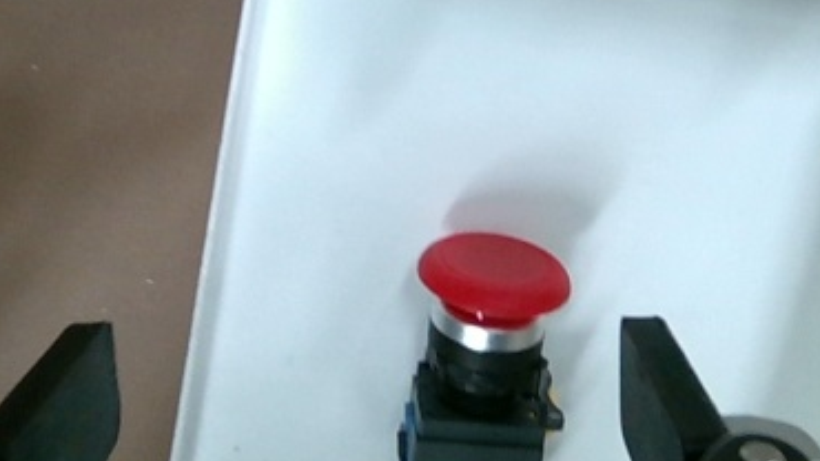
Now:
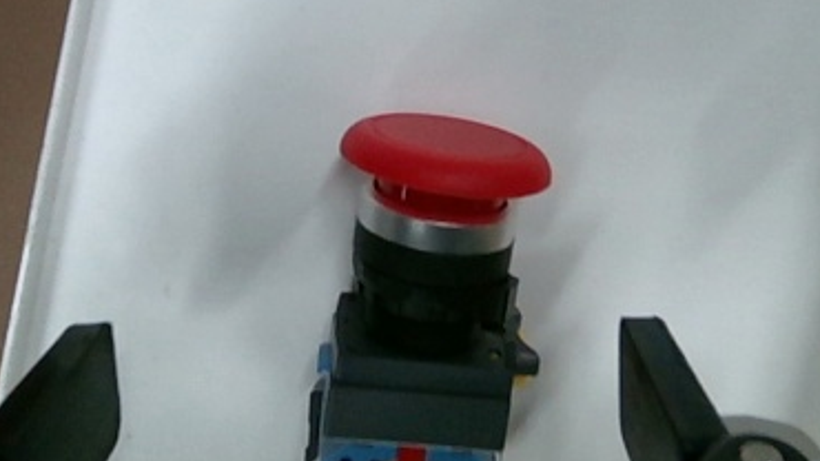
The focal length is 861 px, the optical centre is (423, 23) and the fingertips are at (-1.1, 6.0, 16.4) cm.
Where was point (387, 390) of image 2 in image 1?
[456, 442]
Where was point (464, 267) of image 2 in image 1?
[508, 359]
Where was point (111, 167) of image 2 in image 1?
[250, 275]
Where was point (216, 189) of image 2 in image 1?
[323, 286]
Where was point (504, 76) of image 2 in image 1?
[536, 201]
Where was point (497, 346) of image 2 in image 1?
[533, 408]
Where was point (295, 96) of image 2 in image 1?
[381, 220]
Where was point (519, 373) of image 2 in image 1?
[549, 429]
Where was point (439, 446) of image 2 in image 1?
out of view
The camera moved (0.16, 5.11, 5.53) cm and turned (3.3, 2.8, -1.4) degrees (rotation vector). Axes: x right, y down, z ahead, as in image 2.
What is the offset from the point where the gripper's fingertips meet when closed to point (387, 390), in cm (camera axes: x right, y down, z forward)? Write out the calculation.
In image 1: (456, 442)
Lens distortion: small
Without the rotation = (456, 442) rotated by (-3.3, -2.8, 1.4) degrees = (403, 505)
Disparity in y = 505 - 390 = 115 px
Pixels from centre = 505 - 23 = 482 px
Depth = (focal length * move down - pixels from centre * move ahead) / disparity = (861 * 5.11 - 482 * 5.53) / 115 = (4399.71 - 2665.46) / 115 = 1734.25 / 115 = 15.1 cm
Right of the camera = (x - centre x) * depth / focal length = (387 - 423) * 15.1 / 861 = -0.6 cm
Down from the camera = (y - centre y) * depth / focal length = (390 - 23) * 15.1 / 861 = 6.4 cm
Offset = (right, down, depth) - fingertips = (-0.6, 6.4, 15.1) - (-1.1, 6.0, 16.4) = (0.5, 0.4, -1.3) cm
Between the fingers? yes
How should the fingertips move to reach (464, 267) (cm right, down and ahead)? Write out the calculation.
In image 1: (508, 359)
Lens distortion: small
Without the rotation = (508, 359) rotated by (-3.3, -2.8, 1.4) degrees = (458, 418)
Disparity in y = 418 - 267 = 151 px
Pixels from centre = 418 - 23 = 395 px
Depth = (focal length * move down - pixels from centre * move ahead) / disparity = (861 * 5.11 - 395 * 5.53) / 151 = (4399.71 - 2184.35) / 151 = 2215.36 / 151 = 14.7 cm
Right of the camera = (x - centre x) * depth / focal length = (464 - 423) * 14.7 / 861 = 0.7 cm
Down from the camera = (y - centre y) * depth / focal length = (267 - 23) * 14.7 / 861 = 4.2 cm
Offset = (right, down, depth) - fingertips = (0.7, 4.2, 14.7) - (-1.1, 6.0, 16.4) = (1.8, -1.8, -1.7) cm
Between the fingers? no
